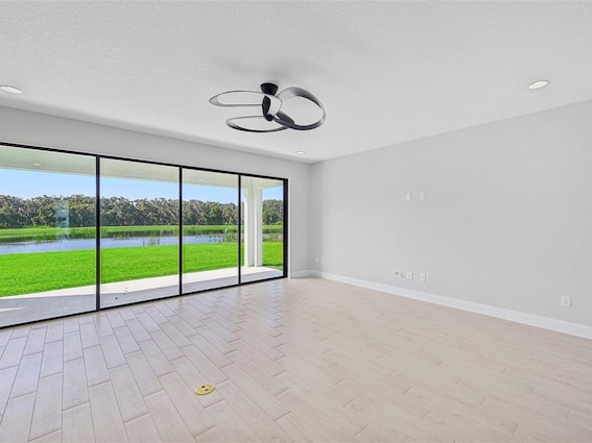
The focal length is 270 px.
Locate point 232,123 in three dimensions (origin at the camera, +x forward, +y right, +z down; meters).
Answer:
(3.10, -0.71, -1.11)

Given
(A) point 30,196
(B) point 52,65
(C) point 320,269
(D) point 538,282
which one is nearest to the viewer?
(B) point 52,65

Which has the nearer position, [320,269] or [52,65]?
[52,65]

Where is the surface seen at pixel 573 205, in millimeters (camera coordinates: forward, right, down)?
(2984, 3262, -184)

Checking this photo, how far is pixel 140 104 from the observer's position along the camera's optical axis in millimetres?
3285

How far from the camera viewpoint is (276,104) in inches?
107

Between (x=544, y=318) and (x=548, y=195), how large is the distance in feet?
5.02

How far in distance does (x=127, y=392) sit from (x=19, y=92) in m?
3.24

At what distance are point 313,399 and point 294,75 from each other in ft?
9.03

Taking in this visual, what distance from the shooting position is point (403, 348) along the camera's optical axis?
278 centimetres

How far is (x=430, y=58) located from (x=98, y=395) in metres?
3.76

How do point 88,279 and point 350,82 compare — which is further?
point 88,279

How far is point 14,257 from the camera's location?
385 centimetres

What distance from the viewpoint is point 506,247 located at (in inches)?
138

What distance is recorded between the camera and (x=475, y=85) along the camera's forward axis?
2.64 metres

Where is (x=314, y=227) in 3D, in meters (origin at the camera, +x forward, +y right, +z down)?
(6.47, 0.47, 0.15)

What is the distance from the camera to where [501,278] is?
11.7ft

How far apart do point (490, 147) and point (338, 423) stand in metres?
3.90

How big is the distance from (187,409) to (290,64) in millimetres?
2810

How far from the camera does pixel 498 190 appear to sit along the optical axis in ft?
11.7

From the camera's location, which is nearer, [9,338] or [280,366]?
[280,366]

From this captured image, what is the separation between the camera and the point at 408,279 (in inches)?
182

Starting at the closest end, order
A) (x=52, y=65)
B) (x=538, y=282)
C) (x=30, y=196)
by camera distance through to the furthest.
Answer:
(x=52, y=65), (x=538, y=282), (x=30, y=196)
